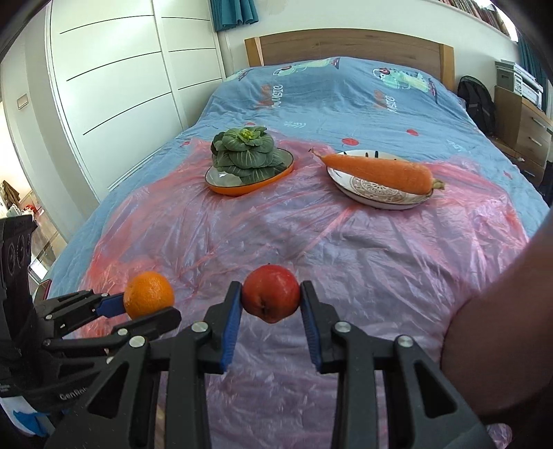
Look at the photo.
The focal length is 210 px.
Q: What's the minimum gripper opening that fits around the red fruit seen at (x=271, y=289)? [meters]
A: 0.031
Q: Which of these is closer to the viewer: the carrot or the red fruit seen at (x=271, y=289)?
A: red fruit
